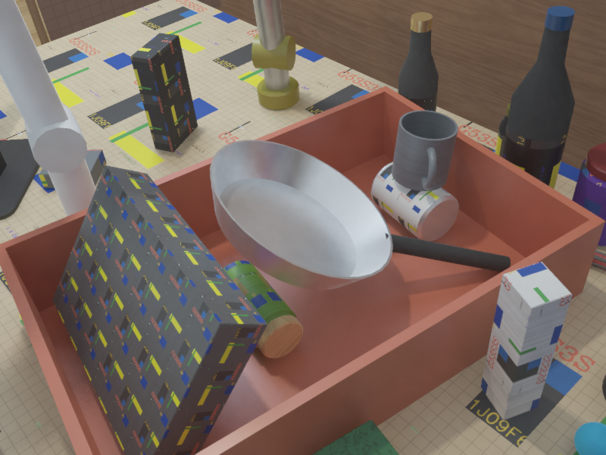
Determine whether the box at (153, 318) is positioned farther from the camera than the bottle at (543, 105).
Answer: nope
What is the distance between the mug at (423, 151) and the can at (415, 206), measured point to point?
Answer: I get 0.079m.
what depth is the spot at (113, 302) at
Answer: I'd say 0.696m.
is the camera less than 0.3m away from the spot at (240, 327)
Answer: nope
closest to cam between the can at (415, 206) and the spot at (141, 309)?
Answer: That's the spot at (141, 309).
